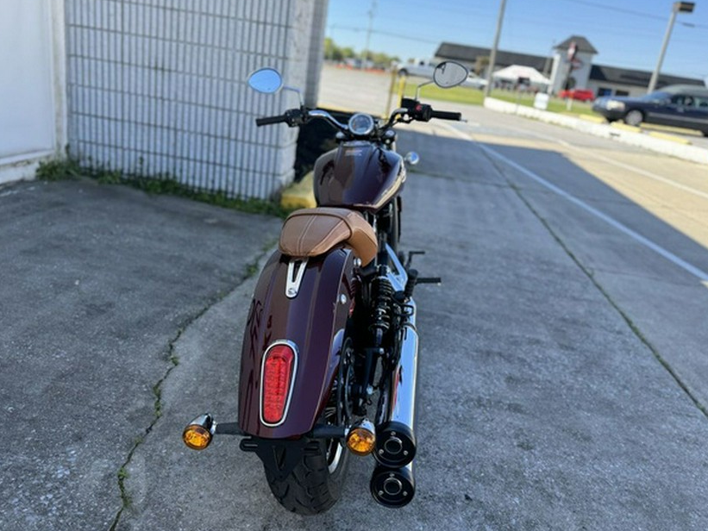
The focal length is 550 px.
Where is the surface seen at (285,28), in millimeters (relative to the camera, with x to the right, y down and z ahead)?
(-642, -2238, 5135)

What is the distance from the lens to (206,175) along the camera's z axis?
18.8 feet

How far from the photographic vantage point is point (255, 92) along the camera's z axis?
17.5 feet

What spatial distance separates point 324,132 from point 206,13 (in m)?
3.91

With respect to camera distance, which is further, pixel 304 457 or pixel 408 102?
pixel 408 102

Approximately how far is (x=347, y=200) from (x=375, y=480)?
4.59 feet

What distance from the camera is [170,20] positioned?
530cm

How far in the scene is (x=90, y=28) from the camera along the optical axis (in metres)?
5.39

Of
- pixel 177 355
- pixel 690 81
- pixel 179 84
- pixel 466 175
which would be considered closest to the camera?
pixel 177 355

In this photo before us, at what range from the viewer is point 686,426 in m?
3.02

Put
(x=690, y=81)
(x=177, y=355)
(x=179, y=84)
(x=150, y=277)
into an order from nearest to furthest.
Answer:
(x=177, y=355)
(x=150, y=277)
(x=179, y=84)
(x=690, y=81)

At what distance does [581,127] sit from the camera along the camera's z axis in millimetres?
21687

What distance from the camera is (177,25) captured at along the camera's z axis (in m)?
5.30

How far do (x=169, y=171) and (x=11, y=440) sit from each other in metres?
3.93

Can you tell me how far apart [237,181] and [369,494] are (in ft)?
13.4

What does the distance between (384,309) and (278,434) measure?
788 mm

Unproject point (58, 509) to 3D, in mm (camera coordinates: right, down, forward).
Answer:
(-1068, 880, 1977)

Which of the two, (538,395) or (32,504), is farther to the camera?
(538,395)

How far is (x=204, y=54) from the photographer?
5355 mm

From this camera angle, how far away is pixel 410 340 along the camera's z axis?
235 cm

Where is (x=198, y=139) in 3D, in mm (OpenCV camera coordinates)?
(-1594, -1298, 5607)

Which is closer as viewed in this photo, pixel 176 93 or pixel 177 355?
pixel 177 355

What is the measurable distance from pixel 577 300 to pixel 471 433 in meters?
2.34
